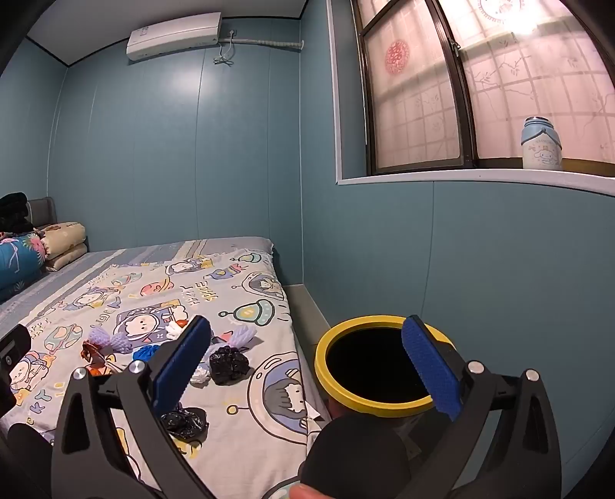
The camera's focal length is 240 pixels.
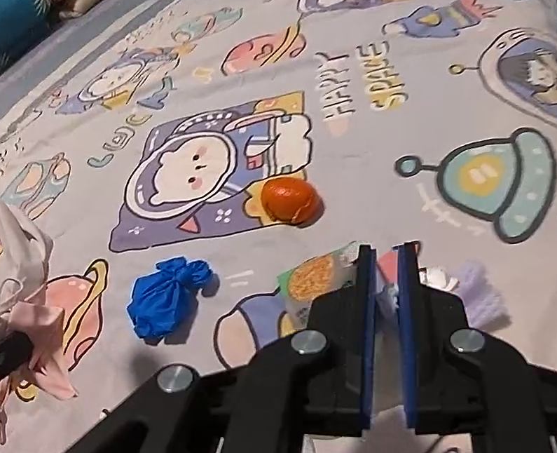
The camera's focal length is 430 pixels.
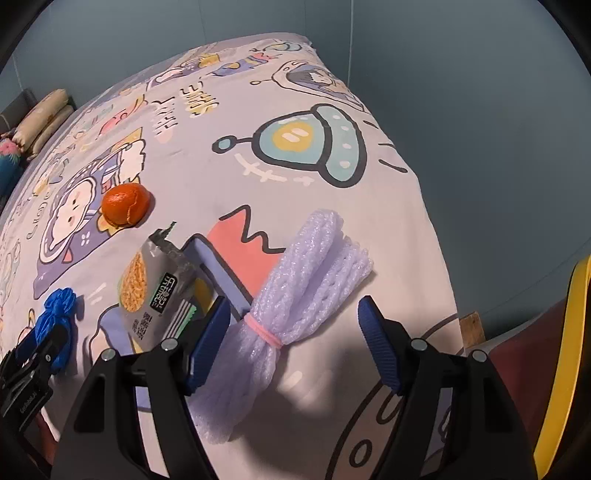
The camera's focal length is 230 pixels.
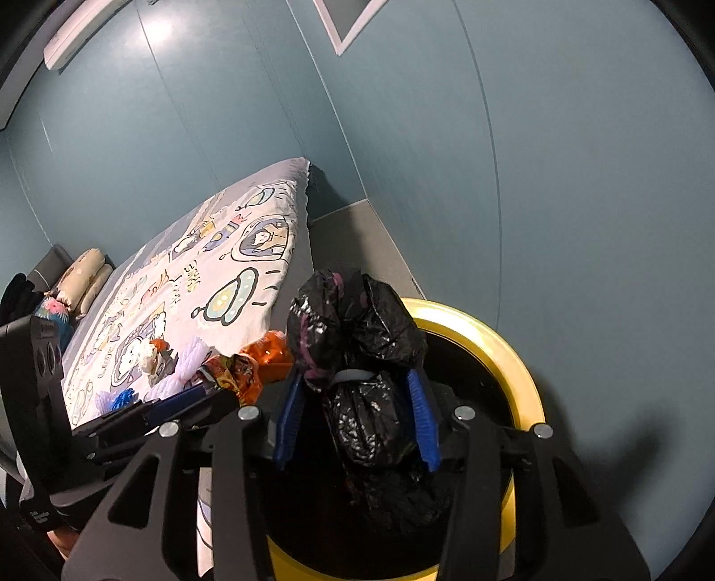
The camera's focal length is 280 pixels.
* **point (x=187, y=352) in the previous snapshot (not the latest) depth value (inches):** 2.7
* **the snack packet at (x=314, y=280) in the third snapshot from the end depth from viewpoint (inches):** 13.3
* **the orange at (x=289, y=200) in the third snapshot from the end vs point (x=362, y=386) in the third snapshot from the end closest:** point (x=362, y=386) in the third snapshot from the end
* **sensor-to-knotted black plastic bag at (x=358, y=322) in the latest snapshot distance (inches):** 4.5
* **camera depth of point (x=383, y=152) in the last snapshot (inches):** 27.7
